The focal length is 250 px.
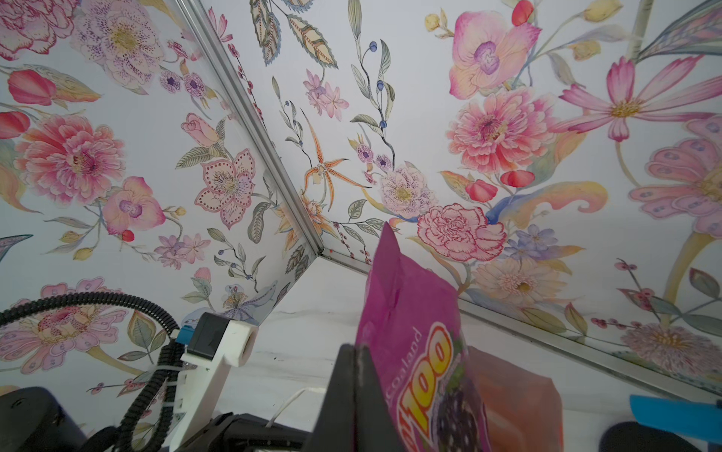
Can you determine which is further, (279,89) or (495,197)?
(279,89)

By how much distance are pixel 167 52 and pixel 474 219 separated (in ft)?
2.05

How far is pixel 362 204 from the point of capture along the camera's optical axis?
1.894 ft

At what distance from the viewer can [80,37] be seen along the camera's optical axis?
0.39 meters

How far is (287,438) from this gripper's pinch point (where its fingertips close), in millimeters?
160

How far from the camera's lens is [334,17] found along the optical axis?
0.35m

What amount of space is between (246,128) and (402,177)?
39.0 cm

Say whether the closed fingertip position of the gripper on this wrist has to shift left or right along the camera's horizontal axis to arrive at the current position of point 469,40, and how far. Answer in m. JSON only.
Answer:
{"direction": "right", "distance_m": 0.133}

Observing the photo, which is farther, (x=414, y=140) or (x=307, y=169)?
(x=307, y=169)

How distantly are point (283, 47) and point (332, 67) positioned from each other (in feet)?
0.34

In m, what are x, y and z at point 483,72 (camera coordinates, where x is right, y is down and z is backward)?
(0.154, -0.154, -0.294)

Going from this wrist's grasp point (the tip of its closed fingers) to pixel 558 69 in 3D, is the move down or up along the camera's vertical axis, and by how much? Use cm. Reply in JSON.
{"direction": "up", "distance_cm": 18.7}

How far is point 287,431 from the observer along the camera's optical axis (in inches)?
7.91

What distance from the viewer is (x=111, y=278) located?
0.47 metres

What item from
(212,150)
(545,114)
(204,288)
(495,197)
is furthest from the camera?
(204,288)

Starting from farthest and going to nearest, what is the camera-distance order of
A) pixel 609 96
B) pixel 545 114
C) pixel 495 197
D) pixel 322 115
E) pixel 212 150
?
1. pixel 212 150
2. pixel 322 115
3. pixel 495 197
4. pixel 545 114
5. pixel 609 96

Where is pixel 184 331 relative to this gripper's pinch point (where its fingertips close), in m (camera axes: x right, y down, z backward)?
(-0.146, 0.046, -0.129)

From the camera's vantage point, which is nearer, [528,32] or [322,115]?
[528,32]

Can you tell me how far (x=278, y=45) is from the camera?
0.44 meters

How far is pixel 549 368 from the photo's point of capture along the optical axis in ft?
1.33

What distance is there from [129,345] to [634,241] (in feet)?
2.75

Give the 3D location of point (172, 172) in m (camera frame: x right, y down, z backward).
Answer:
(-0.360, -0.078, -0.509)

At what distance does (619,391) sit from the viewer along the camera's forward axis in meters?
0.36

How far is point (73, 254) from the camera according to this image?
42.4cm

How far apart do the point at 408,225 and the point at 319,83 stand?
306 millimetres

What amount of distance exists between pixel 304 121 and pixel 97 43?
0.34 m

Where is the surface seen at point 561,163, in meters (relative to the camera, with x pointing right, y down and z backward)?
(0.253, -0.057, -0.304)
